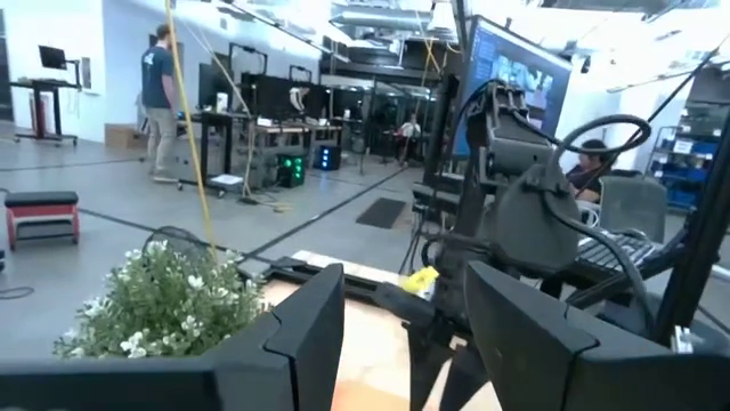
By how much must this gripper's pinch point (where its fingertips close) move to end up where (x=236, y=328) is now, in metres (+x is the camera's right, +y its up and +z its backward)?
(-0.126, -0.086, -0.213)

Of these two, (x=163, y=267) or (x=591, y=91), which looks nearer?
(x=163, y=267)

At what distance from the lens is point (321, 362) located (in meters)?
0.076

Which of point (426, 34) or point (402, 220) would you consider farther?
point (426, 34)

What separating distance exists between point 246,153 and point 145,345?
15.593 ft

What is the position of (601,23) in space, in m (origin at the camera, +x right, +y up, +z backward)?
(3.179, 2.522, -4.964)

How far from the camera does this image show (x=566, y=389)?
0.060m

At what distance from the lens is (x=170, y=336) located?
11.49 inches

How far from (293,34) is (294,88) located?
3.314 ft

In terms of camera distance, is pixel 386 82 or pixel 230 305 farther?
pixel 386 82

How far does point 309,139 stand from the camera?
5894 millimetres

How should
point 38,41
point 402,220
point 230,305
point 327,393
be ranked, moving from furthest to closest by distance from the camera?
1. point 38,41
2. point 402,220
3. point 230,305
4. point 327,393

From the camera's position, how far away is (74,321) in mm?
1864

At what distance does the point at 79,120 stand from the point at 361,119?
168.73 inches

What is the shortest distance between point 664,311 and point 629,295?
28.8 cm

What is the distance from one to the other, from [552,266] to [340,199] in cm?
475.1

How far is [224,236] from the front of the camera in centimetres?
319.7

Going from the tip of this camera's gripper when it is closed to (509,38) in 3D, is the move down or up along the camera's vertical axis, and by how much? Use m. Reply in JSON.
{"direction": "up", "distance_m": 0.562}

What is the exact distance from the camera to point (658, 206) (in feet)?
5.600

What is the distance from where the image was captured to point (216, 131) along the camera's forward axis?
458.1 cm

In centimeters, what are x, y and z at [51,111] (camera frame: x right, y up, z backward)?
(-460.2, 141.9, -531.0)

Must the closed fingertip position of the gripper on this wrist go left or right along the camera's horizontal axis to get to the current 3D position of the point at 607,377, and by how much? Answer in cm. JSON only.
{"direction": "right", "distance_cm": 2.4}

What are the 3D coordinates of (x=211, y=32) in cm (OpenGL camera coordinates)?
(-229.3, 258.3, -536.5)

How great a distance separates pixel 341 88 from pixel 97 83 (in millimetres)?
3674

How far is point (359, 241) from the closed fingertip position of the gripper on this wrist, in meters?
3.446

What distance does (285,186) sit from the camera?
532.0cm

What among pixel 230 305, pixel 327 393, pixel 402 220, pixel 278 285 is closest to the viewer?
pixel 327 393
